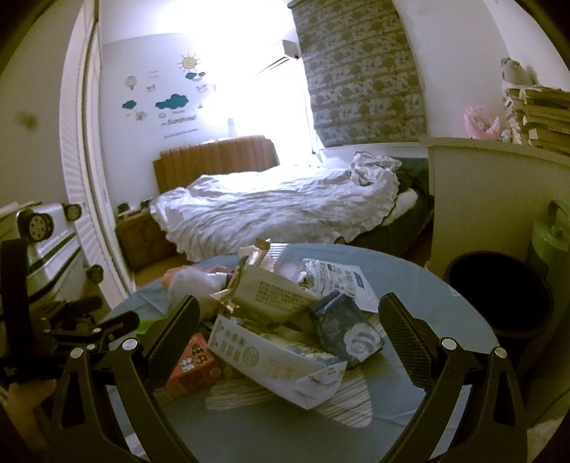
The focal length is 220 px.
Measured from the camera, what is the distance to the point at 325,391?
0.408 feet

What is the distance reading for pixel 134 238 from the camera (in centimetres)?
167.2

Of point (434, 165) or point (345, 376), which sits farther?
point (434, 165)

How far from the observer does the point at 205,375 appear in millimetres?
169

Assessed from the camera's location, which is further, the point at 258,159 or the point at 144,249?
the point at 258,159

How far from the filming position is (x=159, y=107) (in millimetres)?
1883

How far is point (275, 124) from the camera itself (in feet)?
8.777

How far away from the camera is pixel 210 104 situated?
225.0 cm

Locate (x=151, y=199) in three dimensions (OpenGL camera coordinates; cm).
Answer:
(-146.1, 40.8, -203.3)

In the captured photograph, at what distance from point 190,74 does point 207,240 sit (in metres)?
2.390

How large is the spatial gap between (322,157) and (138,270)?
2229 mm

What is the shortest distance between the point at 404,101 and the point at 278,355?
1983mm

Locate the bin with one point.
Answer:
(499, 296)

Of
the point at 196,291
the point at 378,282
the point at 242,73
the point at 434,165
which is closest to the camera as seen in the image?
the point at 196,291

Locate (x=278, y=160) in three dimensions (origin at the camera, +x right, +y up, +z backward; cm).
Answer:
(-12.0, 105.1, -288.9)

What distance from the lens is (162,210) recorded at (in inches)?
68.67

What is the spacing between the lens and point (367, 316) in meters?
0.226

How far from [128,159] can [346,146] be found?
230.8cm
